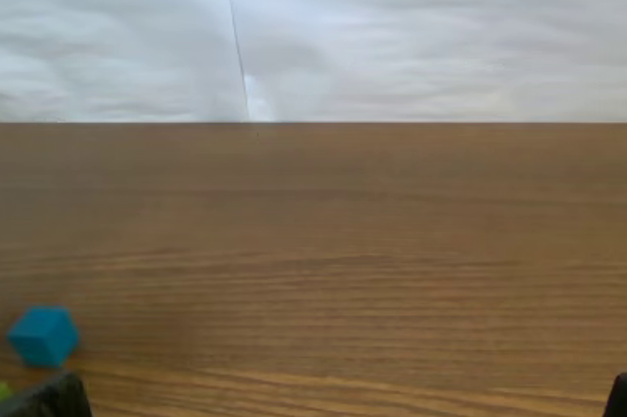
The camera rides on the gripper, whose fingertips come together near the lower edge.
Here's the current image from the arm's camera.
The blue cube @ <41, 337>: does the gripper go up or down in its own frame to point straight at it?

Down

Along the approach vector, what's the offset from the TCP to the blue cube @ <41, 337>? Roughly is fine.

0.18 m

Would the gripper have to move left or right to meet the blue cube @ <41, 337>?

Left

